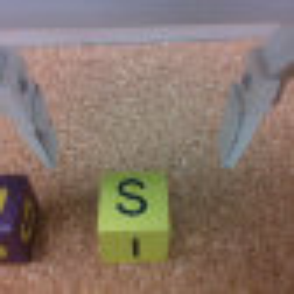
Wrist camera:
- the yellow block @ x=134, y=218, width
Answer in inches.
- 1.2 in
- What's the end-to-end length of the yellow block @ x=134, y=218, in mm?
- 44 mm
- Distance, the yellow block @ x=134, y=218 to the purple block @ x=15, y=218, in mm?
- 55 mm
